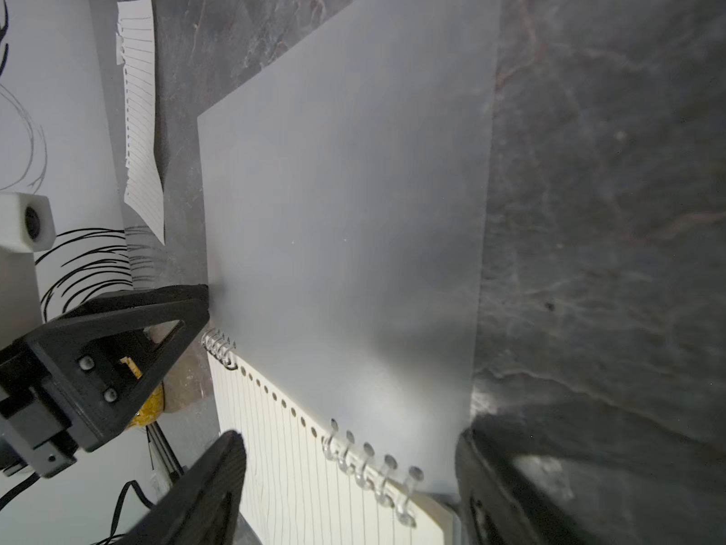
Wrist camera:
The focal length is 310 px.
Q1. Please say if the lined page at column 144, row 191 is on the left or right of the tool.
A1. Left.

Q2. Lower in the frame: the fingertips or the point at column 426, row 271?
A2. The fingertips.

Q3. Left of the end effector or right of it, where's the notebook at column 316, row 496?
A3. Left.

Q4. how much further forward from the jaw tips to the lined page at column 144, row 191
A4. Approx. 29.9 centimeters.

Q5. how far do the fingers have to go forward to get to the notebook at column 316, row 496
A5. Approx. 3.3 centimeters.

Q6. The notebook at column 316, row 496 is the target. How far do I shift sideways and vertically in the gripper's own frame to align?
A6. Left 1.9 centimeters and down 8.5 centimeters.

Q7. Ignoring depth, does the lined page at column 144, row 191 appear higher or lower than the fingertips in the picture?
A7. Higher.

